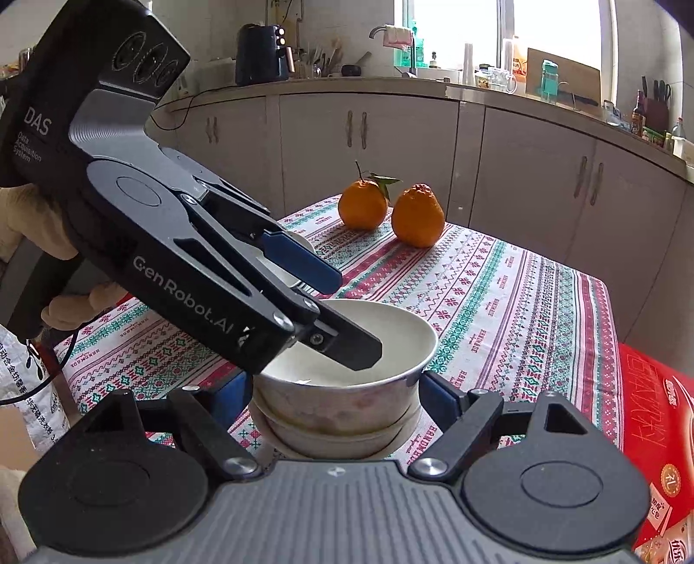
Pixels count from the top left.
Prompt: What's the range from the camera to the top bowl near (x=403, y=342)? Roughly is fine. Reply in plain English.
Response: The depth is 0.17 m.

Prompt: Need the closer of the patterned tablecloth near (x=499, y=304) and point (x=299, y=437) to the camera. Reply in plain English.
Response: It looks like point (x=299, y=437) is nearer.

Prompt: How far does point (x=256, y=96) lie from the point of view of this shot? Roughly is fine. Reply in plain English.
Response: It's roughly 1.20 m from the lens.

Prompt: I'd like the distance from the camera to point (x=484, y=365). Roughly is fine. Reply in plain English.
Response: Its depth is about 0.28 m.

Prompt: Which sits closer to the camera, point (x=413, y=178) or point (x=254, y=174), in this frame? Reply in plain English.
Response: Point (x=413, y=178) is closer.

